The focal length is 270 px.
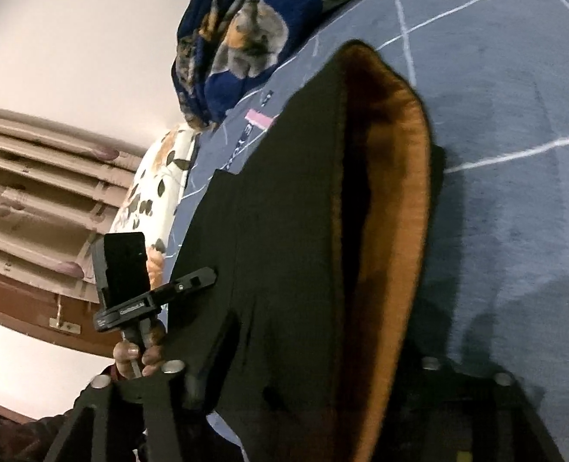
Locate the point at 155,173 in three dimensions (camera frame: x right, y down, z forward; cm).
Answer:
(-40.4, -18.0, 74.8)

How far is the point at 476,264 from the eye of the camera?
7.8cm

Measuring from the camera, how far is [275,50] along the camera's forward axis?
12.14 inches

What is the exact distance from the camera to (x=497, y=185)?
7.6 cm

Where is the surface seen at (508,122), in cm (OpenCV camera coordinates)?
(9.1, -4.7, 7.4)

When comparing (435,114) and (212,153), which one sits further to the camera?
(212,153)

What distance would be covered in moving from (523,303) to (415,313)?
46mm

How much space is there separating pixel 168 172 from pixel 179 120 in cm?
27.5

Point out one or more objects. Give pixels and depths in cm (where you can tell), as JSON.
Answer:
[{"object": "white floral pillow", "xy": [154, 194], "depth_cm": 71.4}, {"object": "pants", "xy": [278, 229]}]

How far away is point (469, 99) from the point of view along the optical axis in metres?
0.092

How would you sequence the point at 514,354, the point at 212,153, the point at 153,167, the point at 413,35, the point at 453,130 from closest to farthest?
the point at 514,354
the point at 453,130
the point at 413,35
the point at 212,153
the point at 153,167

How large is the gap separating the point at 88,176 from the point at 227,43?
37.99 inches

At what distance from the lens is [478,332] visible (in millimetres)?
70

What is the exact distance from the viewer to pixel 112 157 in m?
0.964

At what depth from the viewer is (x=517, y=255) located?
65 millimetres

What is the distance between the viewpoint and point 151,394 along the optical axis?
0.197 feet

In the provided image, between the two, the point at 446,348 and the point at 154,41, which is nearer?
the point at 446,348

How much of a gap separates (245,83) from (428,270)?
396mm
